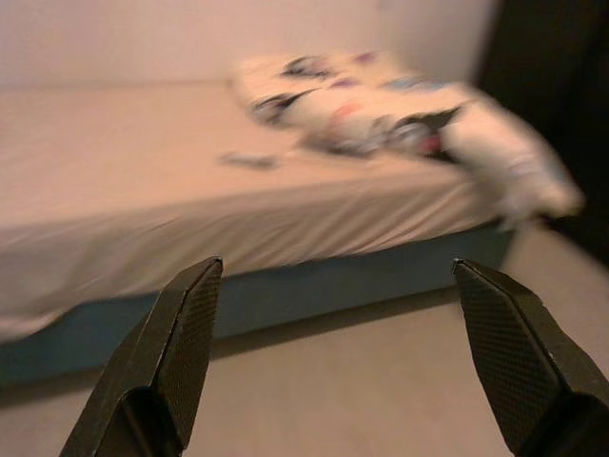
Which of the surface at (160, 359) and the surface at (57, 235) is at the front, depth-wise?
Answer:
the surface at (160, 359)
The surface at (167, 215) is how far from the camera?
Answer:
~71.1 cm
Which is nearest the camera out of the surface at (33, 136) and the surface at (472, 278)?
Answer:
the surface at (472, 278)
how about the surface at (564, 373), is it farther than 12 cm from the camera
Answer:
no
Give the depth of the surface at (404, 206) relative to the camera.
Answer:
~87.0 cm
